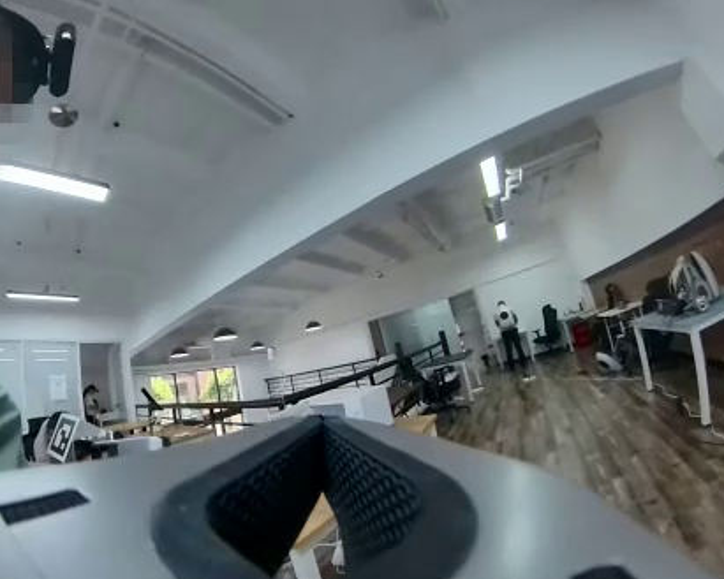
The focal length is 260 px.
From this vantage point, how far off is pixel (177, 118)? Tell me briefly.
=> In camera coordinates, pixel (177, 118) has a depth of 195.1 centimetres.
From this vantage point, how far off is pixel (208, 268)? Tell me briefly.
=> In camera coordinates, pixel (208, 268) has a depth of 272.6 centimetres.
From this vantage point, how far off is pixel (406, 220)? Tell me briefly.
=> In camera coordinates, pixel (406, 220) has a depth of 485.8 centimetres.
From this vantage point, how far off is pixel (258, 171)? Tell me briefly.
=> In camera coordinates, pixel (258, 171) has a depth of 238.2 centimetres.
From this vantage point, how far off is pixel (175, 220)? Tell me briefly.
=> In camera coordinates, pixel (175, 220) has a depth of 334.3 centimetres.
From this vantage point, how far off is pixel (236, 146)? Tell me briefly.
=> In camera coordinates, pixel (236, 146) has a depth of 258.9 centimetres.
